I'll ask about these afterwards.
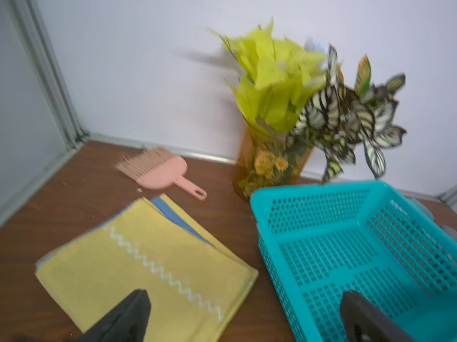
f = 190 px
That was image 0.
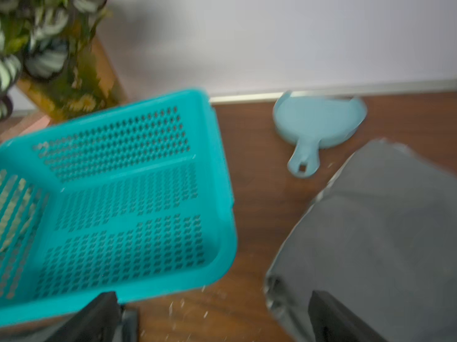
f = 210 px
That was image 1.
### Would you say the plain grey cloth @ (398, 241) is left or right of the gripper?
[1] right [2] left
1

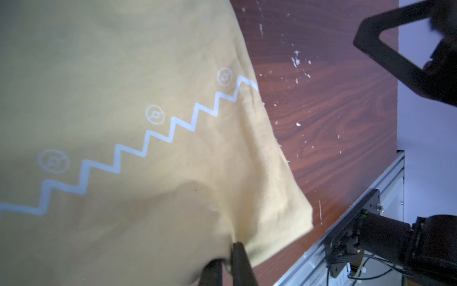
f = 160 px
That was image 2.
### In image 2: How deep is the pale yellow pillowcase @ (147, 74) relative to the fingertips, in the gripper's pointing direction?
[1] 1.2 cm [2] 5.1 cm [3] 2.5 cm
2

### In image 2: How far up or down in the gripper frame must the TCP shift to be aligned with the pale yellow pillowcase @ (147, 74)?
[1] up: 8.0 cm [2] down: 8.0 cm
1

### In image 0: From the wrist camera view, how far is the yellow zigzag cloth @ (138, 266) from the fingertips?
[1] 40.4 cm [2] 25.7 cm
2

